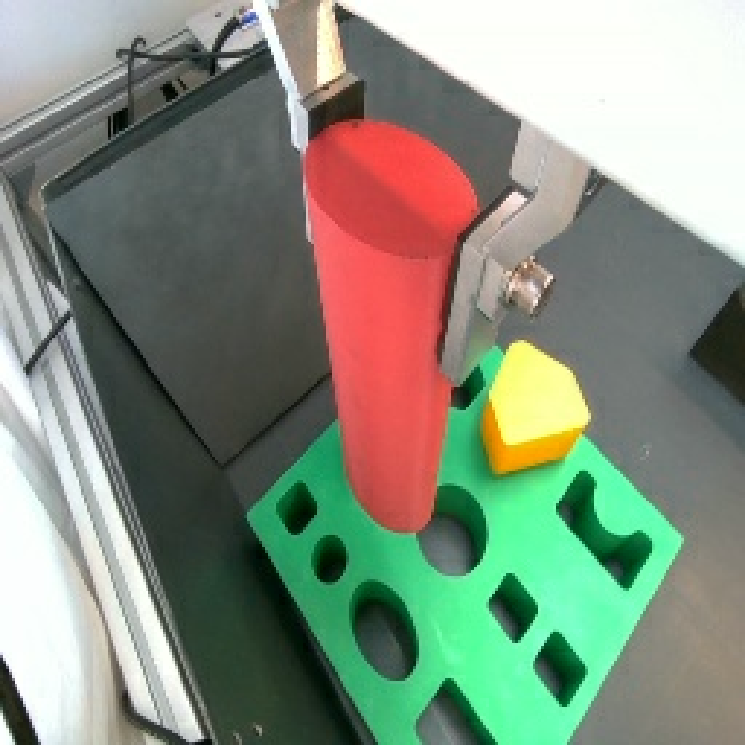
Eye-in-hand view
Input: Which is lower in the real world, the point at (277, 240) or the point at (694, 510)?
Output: point at (694, 510)
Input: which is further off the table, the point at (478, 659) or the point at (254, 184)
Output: point at (254, 184)
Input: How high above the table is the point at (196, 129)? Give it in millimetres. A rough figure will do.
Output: 164
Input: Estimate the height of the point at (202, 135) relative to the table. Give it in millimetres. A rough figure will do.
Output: 161
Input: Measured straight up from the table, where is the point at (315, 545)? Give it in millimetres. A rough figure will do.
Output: 55
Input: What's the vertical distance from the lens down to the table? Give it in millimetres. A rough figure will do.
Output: 389
